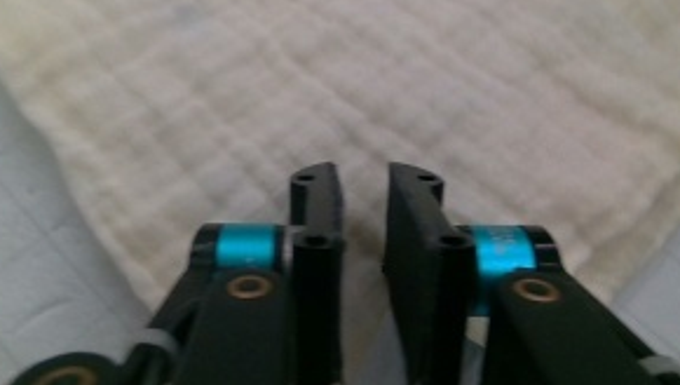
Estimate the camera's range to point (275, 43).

About 13.8 centimetres

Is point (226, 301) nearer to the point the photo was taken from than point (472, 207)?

Yes

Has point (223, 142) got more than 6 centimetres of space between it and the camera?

Yes

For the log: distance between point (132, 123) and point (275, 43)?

About 4.4 centimetres

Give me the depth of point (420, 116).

About 13.4 centimetres

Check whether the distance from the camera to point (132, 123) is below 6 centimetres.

No

